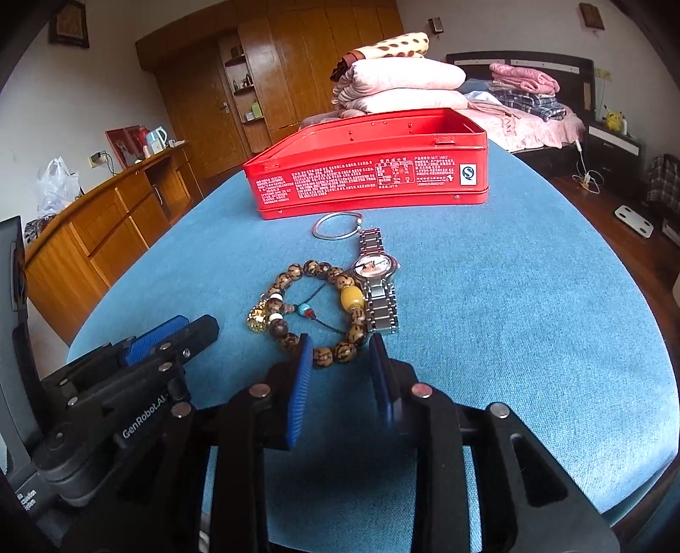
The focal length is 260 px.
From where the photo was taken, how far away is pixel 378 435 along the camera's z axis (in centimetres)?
9.6

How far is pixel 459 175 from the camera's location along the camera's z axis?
0.665 ft

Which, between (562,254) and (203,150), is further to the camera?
(203,150)

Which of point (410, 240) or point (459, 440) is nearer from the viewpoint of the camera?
point (459, 440)

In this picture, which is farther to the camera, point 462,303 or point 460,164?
point 460,164

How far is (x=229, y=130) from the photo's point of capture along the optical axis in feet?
10.386

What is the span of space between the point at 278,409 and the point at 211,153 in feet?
13.848

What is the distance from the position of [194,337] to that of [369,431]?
109mm

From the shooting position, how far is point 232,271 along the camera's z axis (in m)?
0.221

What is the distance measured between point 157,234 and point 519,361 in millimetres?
1465

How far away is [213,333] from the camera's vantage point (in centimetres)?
15.2

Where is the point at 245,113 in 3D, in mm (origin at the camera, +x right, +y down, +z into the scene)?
(-1301, -2277, 2902)

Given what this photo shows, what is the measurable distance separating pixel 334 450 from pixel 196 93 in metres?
4.324

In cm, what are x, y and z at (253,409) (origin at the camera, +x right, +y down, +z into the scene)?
(-2.6, 3.8, 6.7)

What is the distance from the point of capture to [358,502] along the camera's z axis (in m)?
0.075

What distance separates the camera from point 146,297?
23.0cm

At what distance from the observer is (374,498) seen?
0.075 meters

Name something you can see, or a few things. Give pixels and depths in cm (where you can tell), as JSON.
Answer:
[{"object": "watch", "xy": [376, 282], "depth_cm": 15.6}, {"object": "tin", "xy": [369, 169], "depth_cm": 22.1}, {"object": "bead bracelet", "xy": [322, 306]}]
